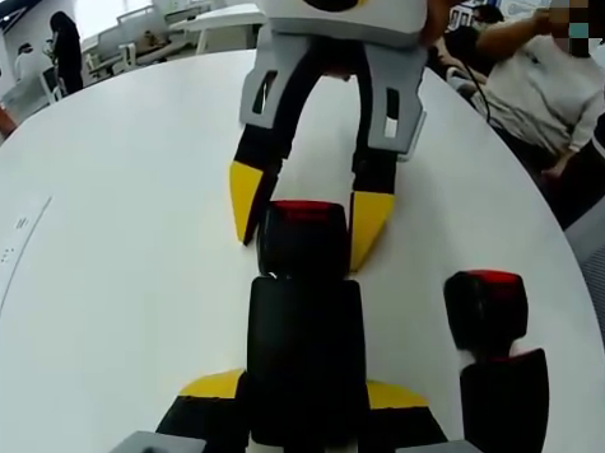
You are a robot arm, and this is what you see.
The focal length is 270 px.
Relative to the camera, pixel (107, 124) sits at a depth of 28.8 centimetres.
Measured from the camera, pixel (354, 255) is 15.0 centimetres away.
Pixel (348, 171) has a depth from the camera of 21.8 centimetres.
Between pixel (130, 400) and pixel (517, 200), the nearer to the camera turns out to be pixel (130, 400).
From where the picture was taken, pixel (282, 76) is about 13.7 centimetres away.
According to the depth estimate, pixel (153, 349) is 11.8 centimetres from the camera.
